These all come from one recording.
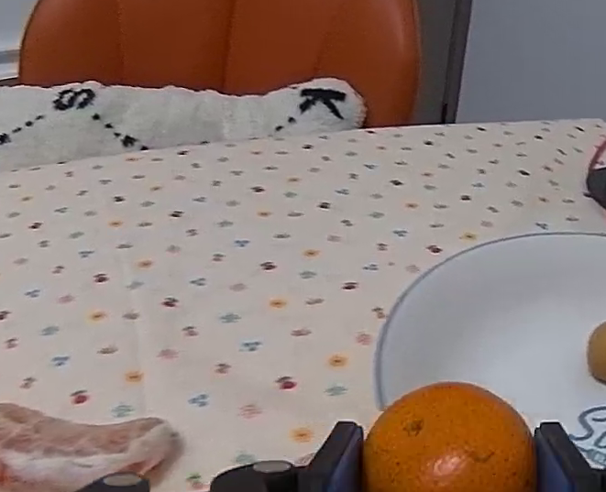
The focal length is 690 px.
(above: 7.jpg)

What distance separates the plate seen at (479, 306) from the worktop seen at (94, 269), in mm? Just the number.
202
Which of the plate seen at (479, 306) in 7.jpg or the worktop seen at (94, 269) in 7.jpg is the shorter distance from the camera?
plate
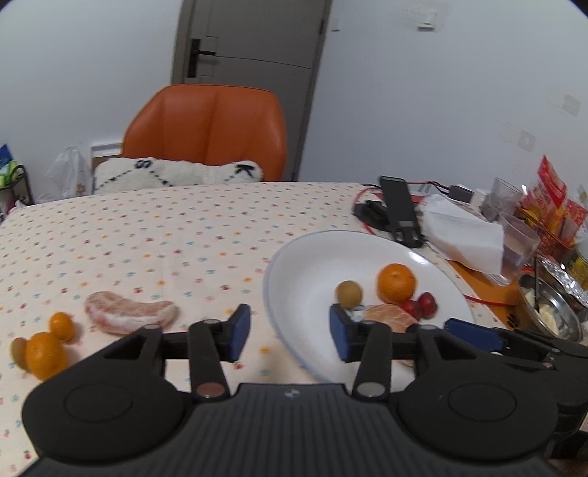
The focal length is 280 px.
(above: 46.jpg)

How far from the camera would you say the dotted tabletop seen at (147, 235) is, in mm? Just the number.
311
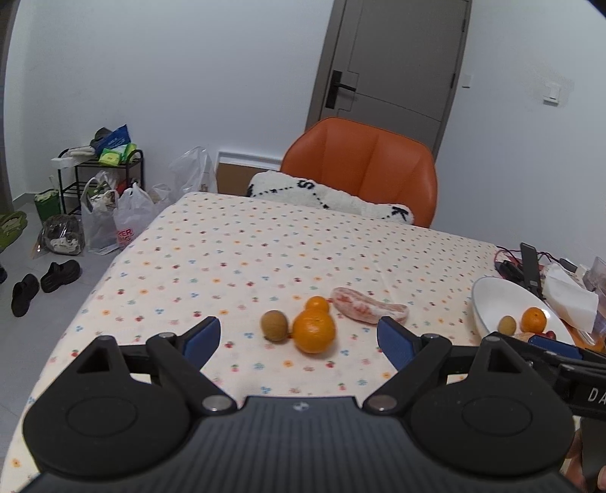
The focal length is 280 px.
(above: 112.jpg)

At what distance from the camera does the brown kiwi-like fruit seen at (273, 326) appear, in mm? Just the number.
238
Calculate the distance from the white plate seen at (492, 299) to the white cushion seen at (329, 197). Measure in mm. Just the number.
532
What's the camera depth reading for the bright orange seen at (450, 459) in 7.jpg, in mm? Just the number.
127
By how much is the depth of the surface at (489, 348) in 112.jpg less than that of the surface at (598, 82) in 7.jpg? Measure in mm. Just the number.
1187
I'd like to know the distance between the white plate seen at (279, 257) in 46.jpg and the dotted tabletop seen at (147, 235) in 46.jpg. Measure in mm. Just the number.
181
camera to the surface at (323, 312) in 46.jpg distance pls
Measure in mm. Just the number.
251
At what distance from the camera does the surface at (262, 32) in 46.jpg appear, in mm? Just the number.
1234
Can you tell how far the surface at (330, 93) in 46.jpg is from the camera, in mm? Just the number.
1420
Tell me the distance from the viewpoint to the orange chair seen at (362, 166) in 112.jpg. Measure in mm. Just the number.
844
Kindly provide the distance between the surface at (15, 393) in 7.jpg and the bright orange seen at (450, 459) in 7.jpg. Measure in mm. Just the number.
216
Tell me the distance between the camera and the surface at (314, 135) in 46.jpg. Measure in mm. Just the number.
1644
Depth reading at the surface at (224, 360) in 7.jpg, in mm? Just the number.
295
